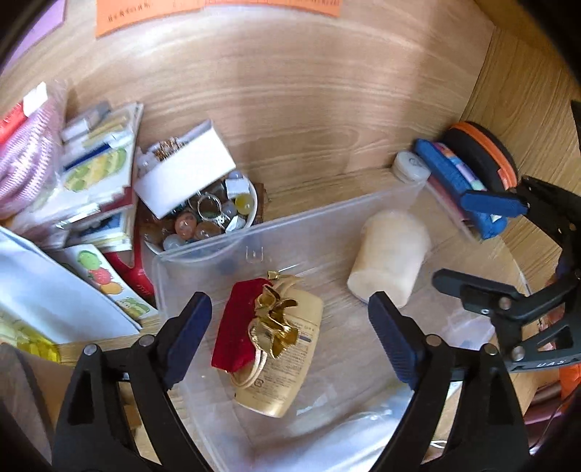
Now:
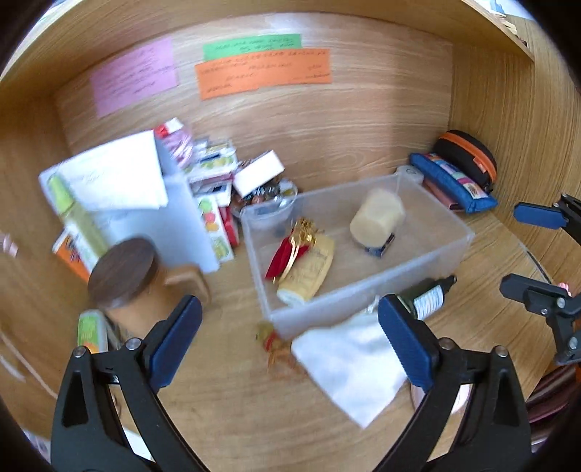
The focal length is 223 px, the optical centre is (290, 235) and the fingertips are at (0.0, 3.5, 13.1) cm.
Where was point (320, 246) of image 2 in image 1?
[298, 319]
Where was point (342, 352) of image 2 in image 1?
out of view
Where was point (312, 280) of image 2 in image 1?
[289, 385]
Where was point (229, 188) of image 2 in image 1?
[126, 217]
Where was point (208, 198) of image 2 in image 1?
[89, 248]
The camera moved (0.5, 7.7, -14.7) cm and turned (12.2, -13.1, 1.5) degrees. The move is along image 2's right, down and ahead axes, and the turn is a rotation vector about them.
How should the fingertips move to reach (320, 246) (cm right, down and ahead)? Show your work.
Same point in image 1: (298, 319)
Lens distortion: small
Without the rotation = (298, 319) rotated by (-12.2, 13.1, -1.5) degrees = (358, 383)
Parallax in y = 383 - 246 = 137 px
Pixels from centre = 383 - 235 = 148 px
Depth = (focal length * move down - pixels from centre * move ahead) / parallax = (223 * 7.7 - 148 * (-14.7)) / 137 = (1717.1 - (-2175.6)) / 137 = 3892.7 / 137 = 28.4 cm
Right of the camera = (x - centre x) * depth / focal length = (320 - 290) * 28.4 / 223 = 3.8 cm
Down from the camera = (y - centre y) * depth / focal length = (246 - 235) * 28.4 / 223 = 1.4 cm
From the fingertips = (right, down, depth) - fingertips = (3.8, 1.4, 28.4) - (0.0, 3.5, 13.1) = (3.8, -2.1, 15.3) cm
Would the fingertips close on that exact spot? no
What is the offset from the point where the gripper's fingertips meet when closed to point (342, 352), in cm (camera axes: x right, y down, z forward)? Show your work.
Same point in image 1: out of view, so can't triangulate
Estimated depth ~ 16.8 cm
Right of the camera ~ 4.5 cm
Down from the camera ~ 10.0 cm
From the fingertips = (right, down, depth) - fingertips = (4.5, 10.0, 16.8) - (0.0, 3.5, 13.1) = (4.5, 6.5, 3.7) cm
Would the fingertips close on that exact spot? no
